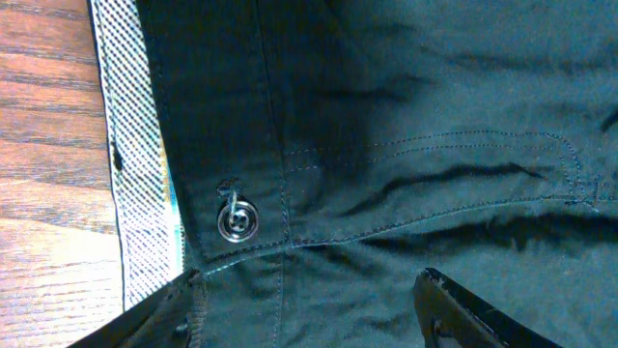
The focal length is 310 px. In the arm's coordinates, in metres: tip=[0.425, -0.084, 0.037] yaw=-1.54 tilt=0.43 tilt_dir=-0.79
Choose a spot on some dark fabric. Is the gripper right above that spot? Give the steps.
Dark fabric: at (407, 119)
Going straight down, the gripper lands at: (280, 238)
Error right in the picture ≈ 0.060 m
Error up in the picture ≈ 0.050 m
Picture right, in the arm's axes = (cos(yaw), sin(yaw)) = (cos(-1.54), sin(-1.54)) = (0.031, -1.000)
Picture up, in the arm's axes = (-sin(yaw), cos(yaw)) = (1.000, 0.031)
Move = error right · picture right + error up · picture up = 0.060 · (0.031, -1.000) + 0.050 · (1.000, 0.031) = (0.052, -0.058) m
Target = tip + move = (0.425, -0.084) + (0.052, -0.058) = (0.477, -0.142) m
Distance to move = √(0.052² + (-0.058)²) = 0.078 m
Lined up (within 0.02 m)? 0.078 ≥ 0.02, so no
